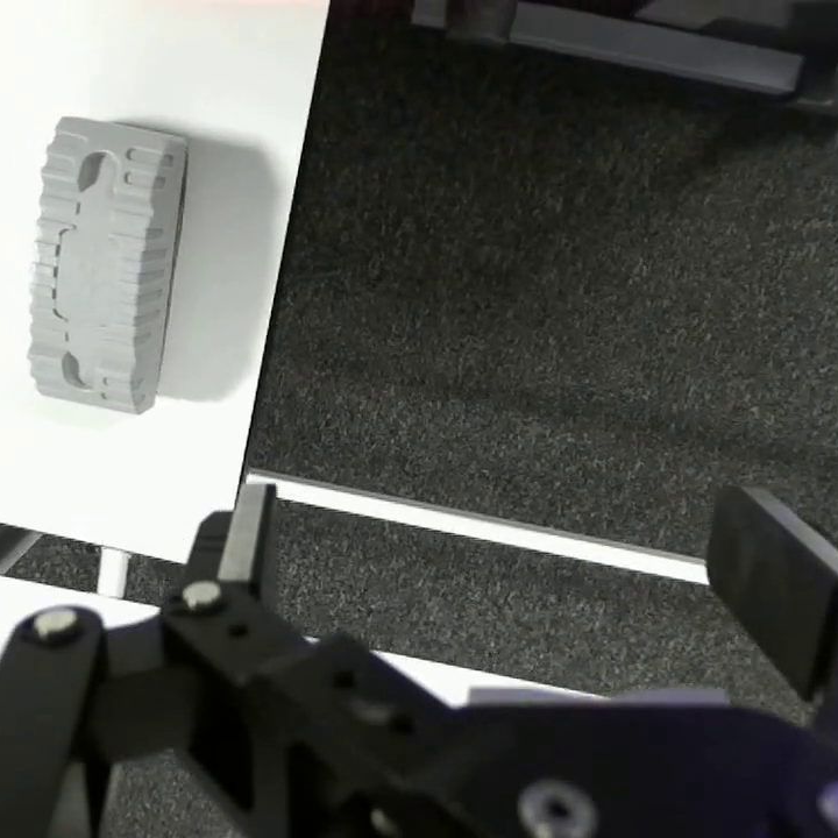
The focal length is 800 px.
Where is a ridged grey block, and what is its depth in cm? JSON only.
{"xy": [114, 164], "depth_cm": 35.7}
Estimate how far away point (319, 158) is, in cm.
110.4
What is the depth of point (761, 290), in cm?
112.5
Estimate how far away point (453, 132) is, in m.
1.085
